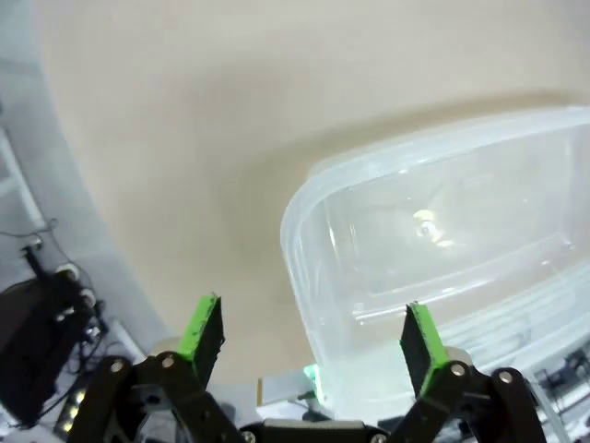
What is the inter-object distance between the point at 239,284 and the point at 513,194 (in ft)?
0.883

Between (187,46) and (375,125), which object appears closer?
(187,46)

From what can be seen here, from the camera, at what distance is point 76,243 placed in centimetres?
120.8

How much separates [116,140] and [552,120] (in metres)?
0.383

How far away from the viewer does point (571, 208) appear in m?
0.276

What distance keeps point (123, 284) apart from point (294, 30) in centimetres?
138.5

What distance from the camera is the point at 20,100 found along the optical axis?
923 mm

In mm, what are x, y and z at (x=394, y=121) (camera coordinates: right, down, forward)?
(75, -79, 238)

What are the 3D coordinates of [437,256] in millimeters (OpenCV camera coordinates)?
(132, 28, 291)

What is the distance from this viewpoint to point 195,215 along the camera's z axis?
265 millimetres

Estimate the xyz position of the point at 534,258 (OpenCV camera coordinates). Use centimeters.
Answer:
(26.3, 3.6, 30.0)

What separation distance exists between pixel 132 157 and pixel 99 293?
1372mm

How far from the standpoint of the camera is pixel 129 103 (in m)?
0.222

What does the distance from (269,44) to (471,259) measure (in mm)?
263

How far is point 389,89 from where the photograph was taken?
227mm

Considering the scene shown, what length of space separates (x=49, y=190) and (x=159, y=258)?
3.976 feet

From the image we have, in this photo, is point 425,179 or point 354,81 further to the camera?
point 425,179

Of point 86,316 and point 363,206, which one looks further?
point 86,316

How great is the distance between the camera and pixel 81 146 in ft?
0.766

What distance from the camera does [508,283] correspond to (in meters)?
0.313

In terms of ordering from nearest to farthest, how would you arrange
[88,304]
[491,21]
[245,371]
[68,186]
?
1. [491,21]
2. [245,371]
3. [68,186]
4. [88,304]

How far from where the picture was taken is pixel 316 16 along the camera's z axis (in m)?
0.203

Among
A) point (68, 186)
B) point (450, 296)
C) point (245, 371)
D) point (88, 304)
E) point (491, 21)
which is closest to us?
point (491, 21)
